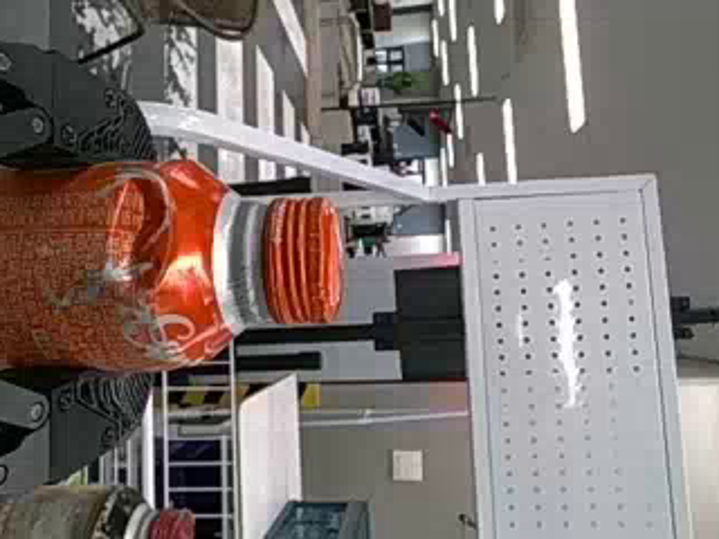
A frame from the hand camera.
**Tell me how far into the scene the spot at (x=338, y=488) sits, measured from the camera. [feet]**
6.9 feet.

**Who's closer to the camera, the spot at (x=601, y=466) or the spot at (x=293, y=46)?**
The spot at (x=601, y=466).

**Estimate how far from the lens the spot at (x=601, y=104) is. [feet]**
11.4 feet.

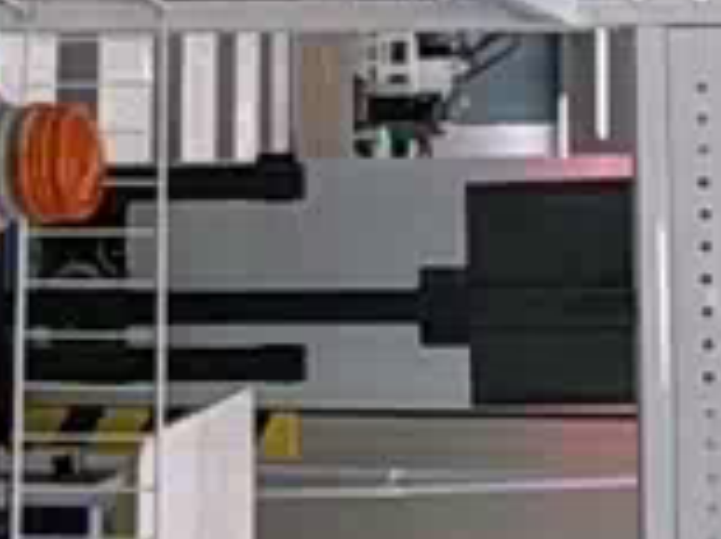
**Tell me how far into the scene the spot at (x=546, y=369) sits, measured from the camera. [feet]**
4.8 feet.

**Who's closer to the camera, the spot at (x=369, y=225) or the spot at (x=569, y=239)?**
The spot at (x=569, y=239).

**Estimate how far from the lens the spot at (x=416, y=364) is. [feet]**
7.1 feet.

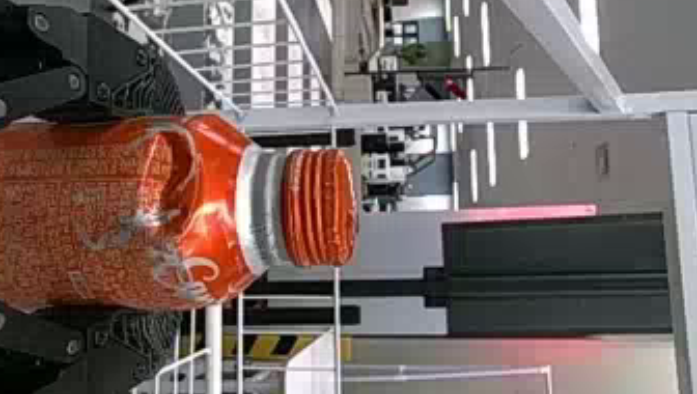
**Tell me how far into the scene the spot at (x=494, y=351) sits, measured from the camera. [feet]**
6.1 feet.

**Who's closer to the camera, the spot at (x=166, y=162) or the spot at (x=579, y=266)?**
The spot at (x=166, y=162).

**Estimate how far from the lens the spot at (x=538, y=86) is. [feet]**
16.4 feet.

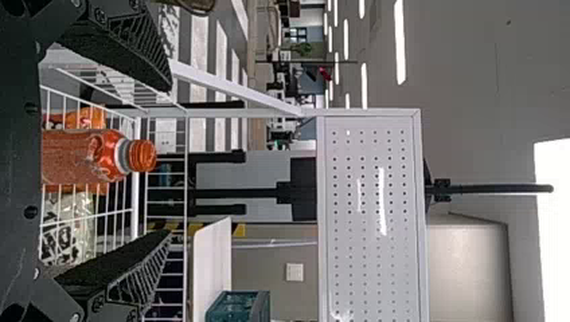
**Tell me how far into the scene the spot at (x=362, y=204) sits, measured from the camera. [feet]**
1.7 feet.

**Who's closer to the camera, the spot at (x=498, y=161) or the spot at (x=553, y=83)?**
The spot at (x=553, y=83).

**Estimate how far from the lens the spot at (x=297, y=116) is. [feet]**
1.8 feet.

